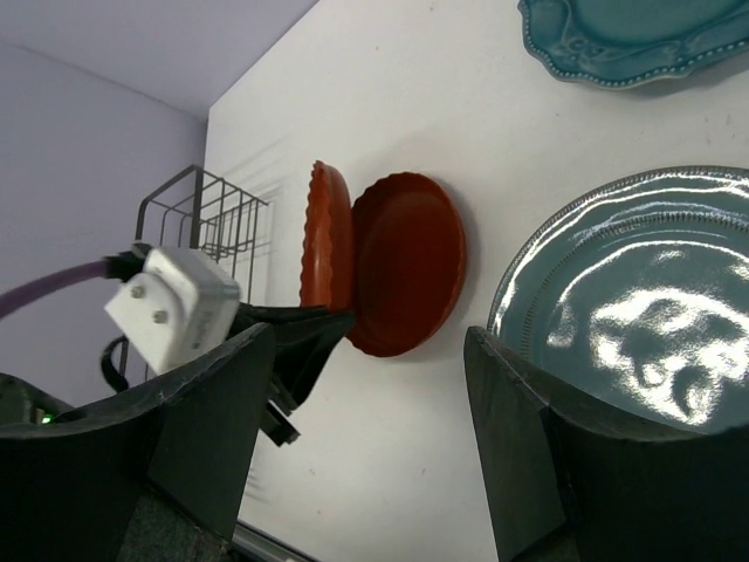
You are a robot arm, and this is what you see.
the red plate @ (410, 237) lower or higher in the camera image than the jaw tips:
Higher
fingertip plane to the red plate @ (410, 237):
22.6 cm
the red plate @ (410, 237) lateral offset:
Right 2.8 cm
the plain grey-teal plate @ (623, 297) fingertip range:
20.6 cm
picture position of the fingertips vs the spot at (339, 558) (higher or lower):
Higher
